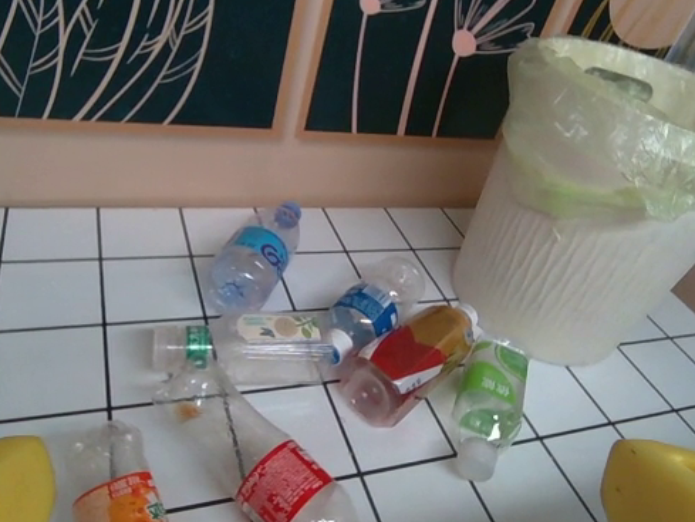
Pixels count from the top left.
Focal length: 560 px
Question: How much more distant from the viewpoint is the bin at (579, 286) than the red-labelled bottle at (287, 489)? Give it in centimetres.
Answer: 18.6

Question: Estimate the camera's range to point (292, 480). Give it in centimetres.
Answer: 39.8

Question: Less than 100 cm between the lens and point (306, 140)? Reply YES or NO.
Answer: YES

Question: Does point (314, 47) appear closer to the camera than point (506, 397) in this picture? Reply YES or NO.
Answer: NO

